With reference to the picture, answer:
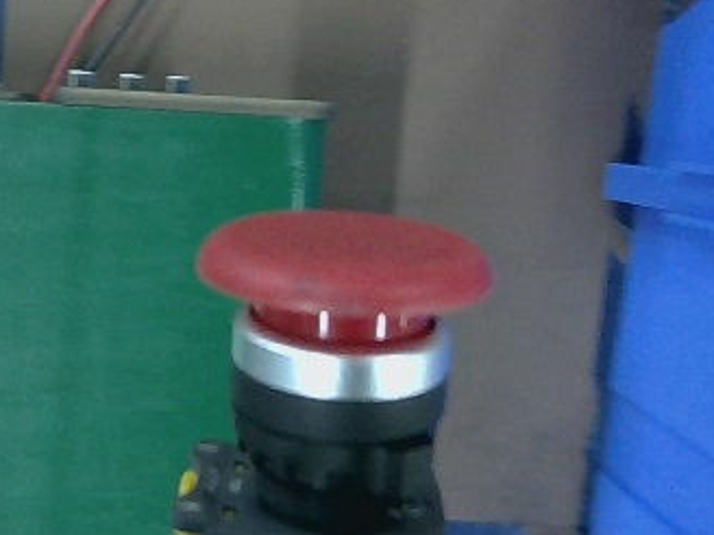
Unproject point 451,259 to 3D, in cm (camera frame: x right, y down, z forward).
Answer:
(1.3, -0.1, 14.7)

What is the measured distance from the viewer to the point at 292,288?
0.138m

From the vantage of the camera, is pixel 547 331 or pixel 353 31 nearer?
pixel 353 31

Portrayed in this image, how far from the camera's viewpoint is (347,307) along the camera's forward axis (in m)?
0.137

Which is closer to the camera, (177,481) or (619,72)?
(177,481)

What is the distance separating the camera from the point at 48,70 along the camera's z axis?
13.92 inches

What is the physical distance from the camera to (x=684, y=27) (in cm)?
35.3

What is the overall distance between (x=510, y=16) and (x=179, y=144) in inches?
5.83

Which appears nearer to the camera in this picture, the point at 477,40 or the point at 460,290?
the point at 460,290

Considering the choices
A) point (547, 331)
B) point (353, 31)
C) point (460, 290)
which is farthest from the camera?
point (547, 331)

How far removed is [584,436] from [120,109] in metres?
0.226

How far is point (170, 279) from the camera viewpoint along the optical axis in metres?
0.305

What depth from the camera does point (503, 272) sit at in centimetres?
39.5

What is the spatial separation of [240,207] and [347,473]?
0.566ft

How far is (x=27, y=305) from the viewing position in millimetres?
298

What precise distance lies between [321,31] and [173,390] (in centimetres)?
14.5

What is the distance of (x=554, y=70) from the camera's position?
0.387 metres

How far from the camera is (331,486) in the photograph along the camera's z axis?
5.66 inches

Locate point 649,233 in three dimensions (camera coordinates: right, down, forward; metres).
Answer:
(0.098, -0.012, 0.357)

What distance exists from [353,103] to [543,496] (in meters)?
0.172

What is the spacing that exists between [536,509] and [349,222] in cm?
27.9

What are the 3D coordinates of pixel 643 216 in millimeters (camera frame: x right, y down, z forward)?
(98, -18, 364)

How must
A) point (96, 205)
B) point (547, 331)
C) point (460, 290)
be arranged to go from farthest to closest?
1. point (547, 331)
2. point (96, 205)
3. point (460, 290)
